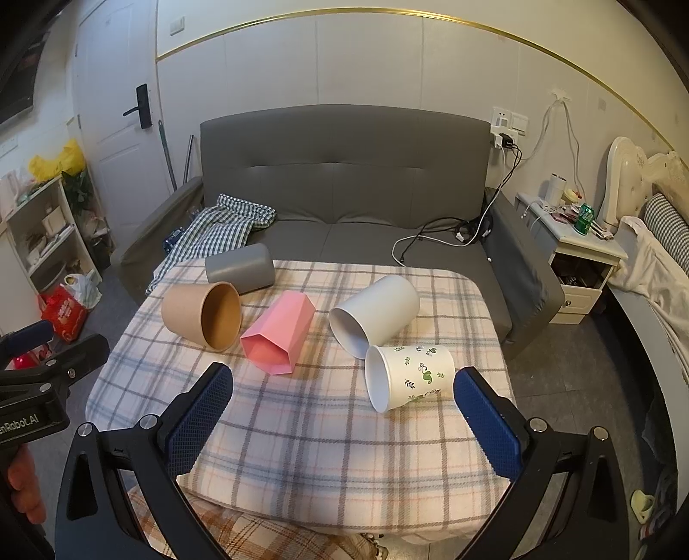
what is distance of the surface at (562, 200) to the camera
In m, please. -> 0.847
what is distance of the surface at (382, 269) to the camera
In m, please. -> 0.450
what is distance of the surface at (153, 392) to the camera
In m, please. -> 0.259
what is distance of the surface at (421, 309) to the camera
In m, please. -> 0.378
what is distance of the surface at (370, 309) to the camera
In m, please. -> 0.290
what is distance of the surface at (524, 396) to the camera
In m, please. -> 0.732
